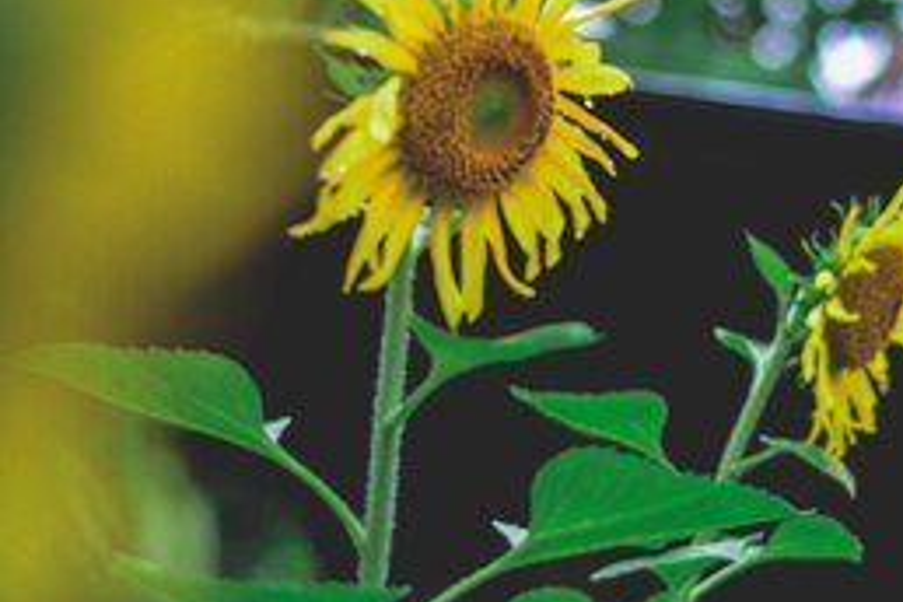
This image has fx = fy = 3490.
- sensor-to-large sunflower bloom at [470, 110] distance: 1.2 m
